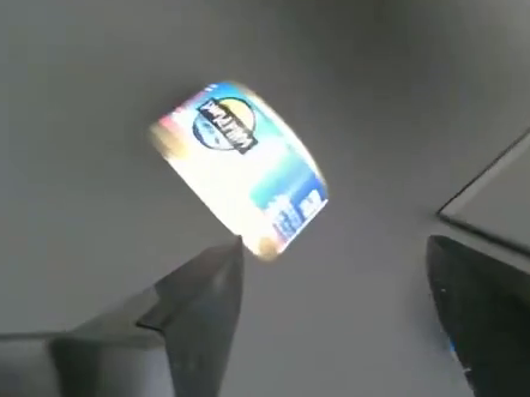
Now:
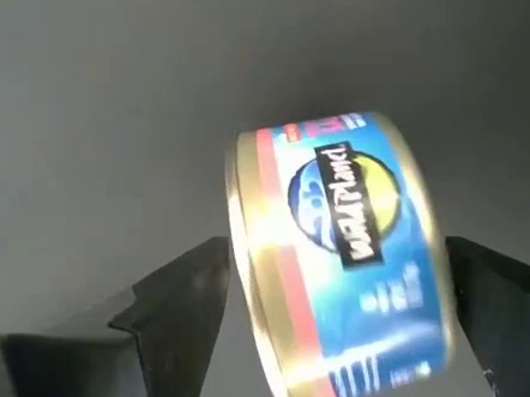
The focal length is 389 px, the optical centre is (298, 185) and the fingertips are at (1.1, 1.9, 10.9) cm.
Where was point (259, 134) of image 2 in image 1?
[160, 120]
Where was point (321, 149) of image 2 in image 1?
[200, 107]
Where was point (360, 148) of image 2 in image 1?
[220, 96]
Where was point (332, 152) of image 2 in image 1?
[206, 106]
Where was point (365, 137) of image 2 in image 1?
[220, 91]
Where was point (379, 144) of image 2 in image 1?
[230, 90]
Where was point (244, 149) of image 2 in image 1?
[156, 129]
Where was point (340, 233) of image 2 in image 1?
[230, 139]
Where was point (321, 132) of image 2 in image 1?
[196, 100]
